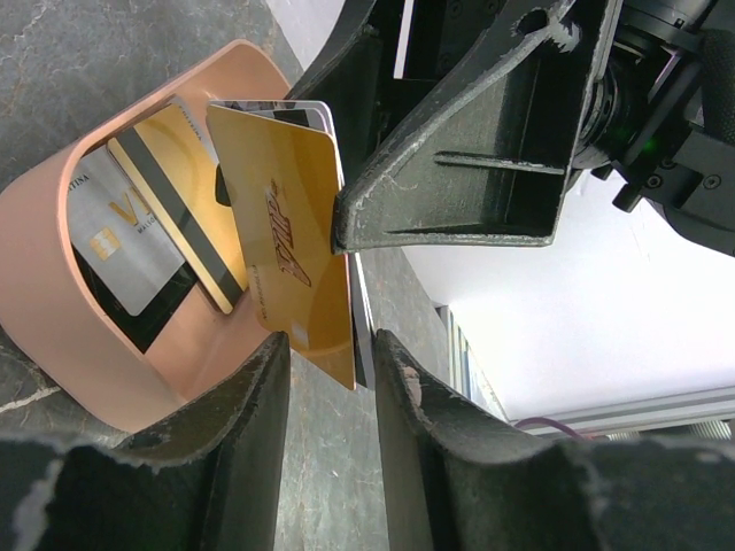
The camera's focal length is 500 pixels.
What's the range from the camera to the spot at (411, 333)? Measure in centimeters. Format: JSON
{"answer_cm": 48.5}
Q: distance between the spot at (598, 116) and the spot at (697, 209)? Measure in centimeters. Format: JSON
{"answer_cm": 6.7}
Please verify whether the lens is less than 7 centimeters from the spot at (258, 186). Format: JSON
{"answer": false}
